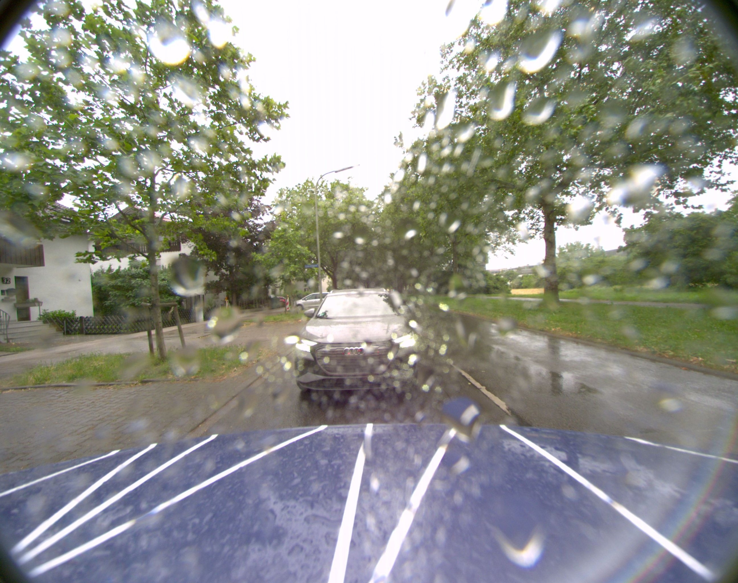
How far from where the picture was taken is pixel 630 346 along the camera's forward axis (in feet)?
19.5

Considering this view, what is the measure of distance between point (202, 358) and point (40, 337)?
1183 centimetres

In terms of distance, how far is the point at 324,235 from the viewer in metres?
28.1

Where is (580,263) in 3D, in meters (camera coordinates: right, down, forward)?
(37.07, -5.37, 45.67)

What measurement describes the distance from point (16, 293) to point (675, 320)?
25671 mm

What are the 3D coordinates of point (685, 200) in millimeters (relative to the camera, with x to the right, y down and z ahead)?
(10270, -3050, 8445)

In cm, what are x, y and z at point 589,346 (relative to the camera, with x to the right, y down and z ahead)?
(561, 134, 664)

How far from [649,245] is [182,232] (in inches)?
1406

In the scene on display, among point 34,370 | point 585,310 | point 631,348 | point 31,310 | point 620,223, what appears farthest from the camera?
point 31,310

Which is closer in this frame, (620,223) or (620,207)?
(620,207)

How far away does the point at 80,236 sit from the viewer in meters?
5.81

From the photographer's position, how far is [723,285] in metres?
19.0

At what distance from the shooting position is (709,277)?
19356mm

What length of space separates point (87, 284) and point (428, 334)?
19.3m

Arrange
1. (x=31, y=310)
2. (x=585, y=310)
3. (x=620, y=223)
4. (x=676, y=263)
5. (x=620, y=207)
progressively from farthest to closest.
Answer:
1. (x=676, y=263)
2. (x=31, y=310)
3. (x=585, y=310)
4. (x=620, y=223)
5. (x=620, y=207)

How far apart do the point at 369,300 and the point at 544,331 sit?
6671 millimetres

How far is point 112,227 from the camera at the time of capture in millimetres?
5579

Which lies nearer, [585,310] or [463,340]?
[463,340]

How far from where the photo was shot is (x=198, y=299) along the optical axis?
24726 millimetres

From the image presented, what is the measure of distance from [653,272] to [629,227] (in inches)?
184

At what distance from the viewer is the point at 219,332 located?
12.2 m

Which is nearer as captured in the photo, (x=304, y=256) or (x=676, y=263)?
(x=304, y=256)

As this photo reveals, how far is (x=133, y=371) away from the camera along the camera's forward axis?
17.7ft
